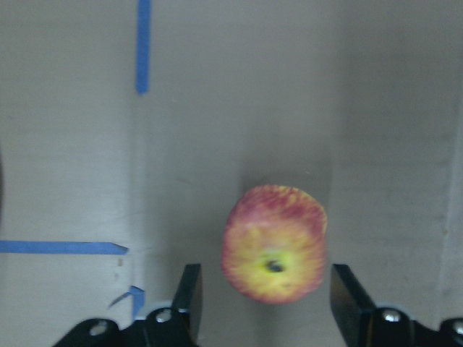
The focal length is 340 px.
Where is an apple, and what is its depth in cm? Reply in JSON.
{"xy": [273, 251], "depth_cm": 16.3}
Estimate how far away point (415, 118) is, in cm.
23.9
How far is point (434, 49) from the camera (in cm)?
23.4
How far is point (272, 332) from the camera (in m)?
0.255
